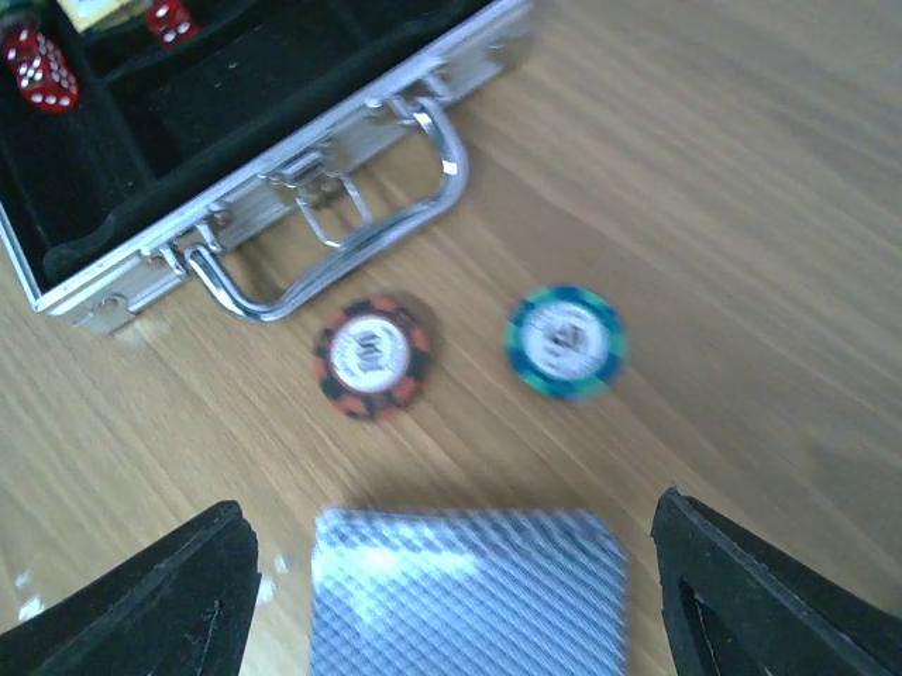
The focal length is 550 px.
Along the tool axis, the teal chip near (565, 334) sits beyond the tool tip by 10.0 cm.
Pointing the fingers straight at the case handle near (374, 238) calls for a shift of 2.9 cm to the left and 1.6 cm up.
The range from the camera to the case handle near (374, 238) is 20.0 cm.
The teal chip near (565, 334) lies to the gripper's right.
